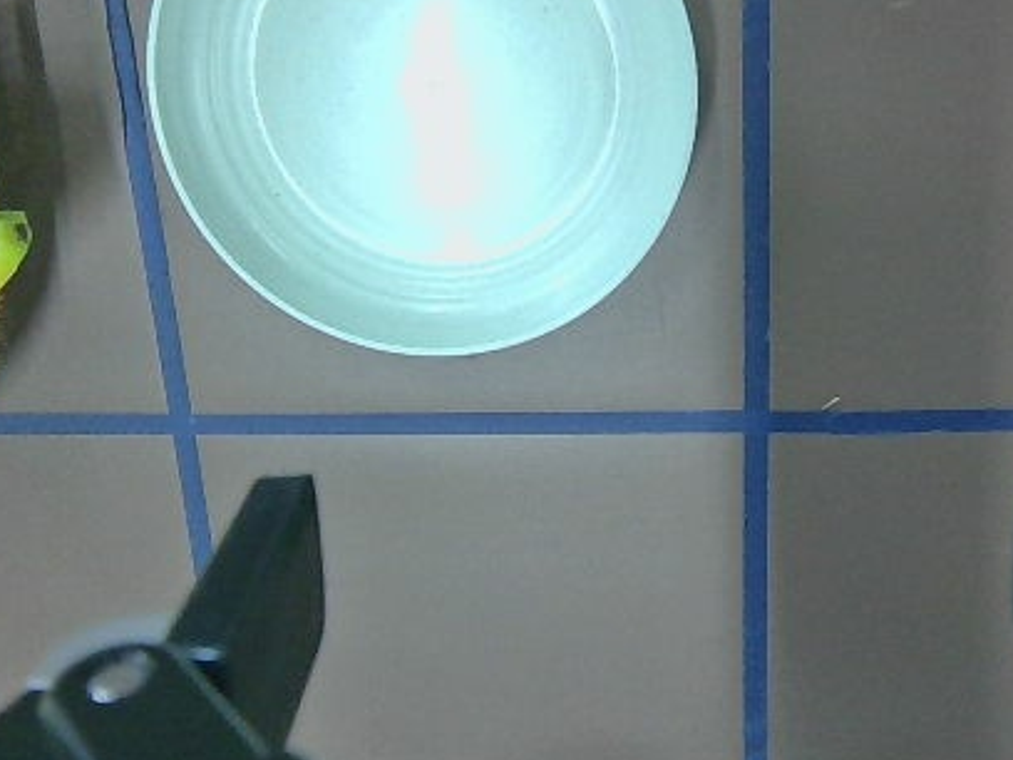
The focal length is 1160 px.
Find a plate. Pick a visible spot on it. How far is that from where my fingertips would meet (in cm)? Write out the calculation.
Where the fingertips would meet: pixel (667, 495), depth ≈ 15.9 cm
Plate: pixel (423, 60), depth ≈ 42.6 cm
Forward = object depth - fingertip depth = 42.6 - 15.9 = 26.7 cm
Right of the fingertips ≈ -7.0 cm
Down from the fingertips ≈ -9.5 cm
Straight-line distance = sqrt(forward^2 + right^2 + down^2) = sqrt(26.7^2 + (-7.0)^2 + (-9.5)^2) = 29.2 cm
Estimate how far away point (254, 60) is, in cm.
42.9
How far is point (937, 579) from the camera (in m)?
0.48
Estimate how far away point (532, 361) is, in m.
0.46
